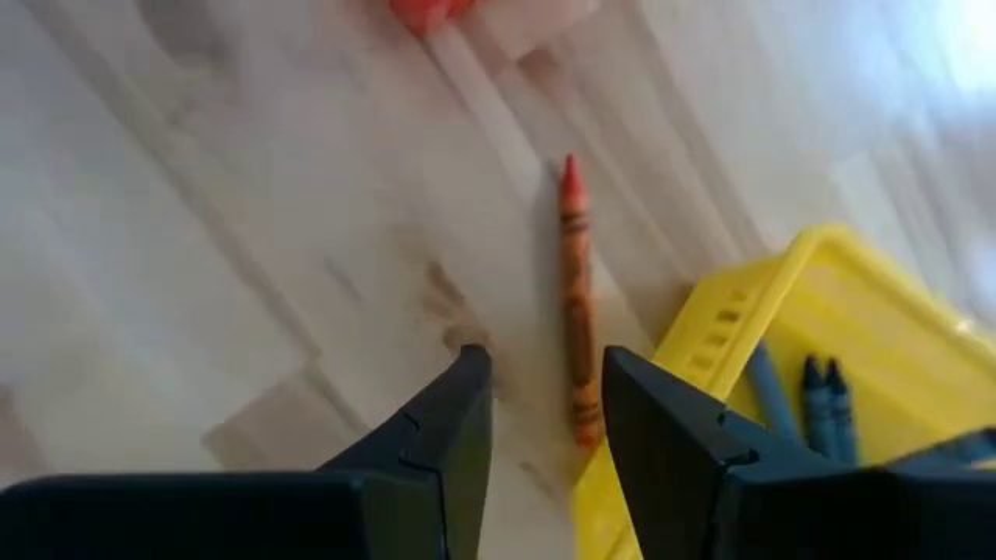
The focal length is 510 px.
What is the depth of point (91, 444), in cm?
14.4
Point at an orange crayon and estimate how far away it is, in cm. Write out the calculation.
Location: (579, 296)
Opposite edges: (567, 156), (589, 446)
Apparent size = √((589 − 567)² + (446 − 156)²) = 291 px
Physical size ≈ 9.5 cm
Distance from the camera = focal length × physical size / apparent size = 510 × 9.5 / 291 = 16.6 cm
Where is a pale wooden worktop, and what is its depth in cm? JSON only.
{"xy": [234, 234], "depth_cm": 14.7}
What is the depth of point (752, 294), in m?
0.12
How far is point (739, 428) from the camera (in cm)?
6.8
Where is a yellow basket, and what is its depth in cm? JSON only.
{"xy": [872, 311], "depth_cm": 13.8}
